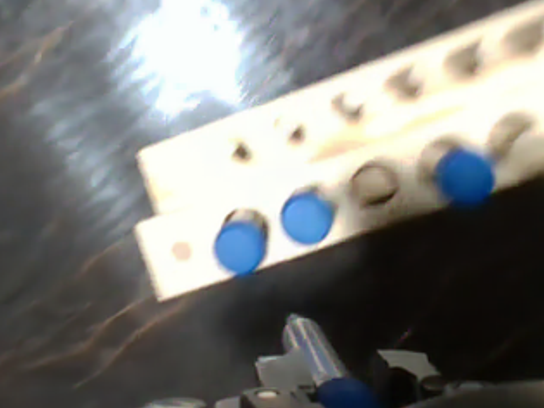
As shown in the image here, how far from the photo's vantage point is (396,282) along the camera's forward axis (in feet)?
1.380

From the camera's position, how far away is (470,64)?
0.392 metres

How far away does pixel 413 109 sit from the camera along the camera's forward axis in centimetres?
39.8

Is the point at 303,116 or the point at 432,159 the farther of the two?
the point at 303,116

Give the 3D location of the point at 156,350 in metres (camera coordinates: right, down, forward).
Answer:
(-0.063, 0.079, 0.422)

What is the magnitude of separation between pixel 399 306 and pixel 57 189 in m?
0.193

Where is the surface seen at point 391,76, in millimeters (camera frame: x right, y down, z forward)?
(58, -63, 392)

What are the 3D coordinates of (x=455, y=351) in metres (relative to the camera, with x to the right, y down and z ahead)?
(0.096, 0.078, 0.426)

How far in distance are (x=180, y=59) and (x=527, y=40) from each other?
6.73 inches

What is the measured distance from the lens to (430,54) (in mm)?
392

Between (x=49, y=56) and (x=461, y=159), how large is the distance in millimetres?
222

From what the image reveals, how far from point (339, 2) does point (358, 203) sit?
0.125 meters

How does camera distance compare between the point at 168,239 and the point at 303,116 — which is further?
the point at 303,116

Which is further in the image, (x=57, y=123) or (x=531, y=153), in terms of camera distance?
(x=57, y=123)

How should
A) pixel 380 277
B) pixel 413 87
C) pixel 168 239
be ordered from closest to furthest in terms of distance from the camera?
1. pixel 168 239
2. pixel 413 87
3. pixel 380 277

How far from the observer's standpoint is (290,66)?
406mm

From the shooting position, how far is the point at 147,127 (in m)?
0.408

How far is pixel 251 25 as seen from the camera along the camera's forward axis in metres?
0.403

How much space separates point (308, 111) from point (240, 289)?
0.334ft

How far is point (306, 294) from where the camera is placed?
1.380 ft

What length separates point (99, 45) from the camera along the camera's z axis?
0.403 meters

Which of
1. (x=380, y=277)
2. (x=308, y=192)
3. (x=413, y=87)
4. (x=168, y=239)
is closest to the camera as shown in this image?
(x=308, y=192)

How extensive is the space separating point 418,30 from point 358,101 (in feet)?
0.161
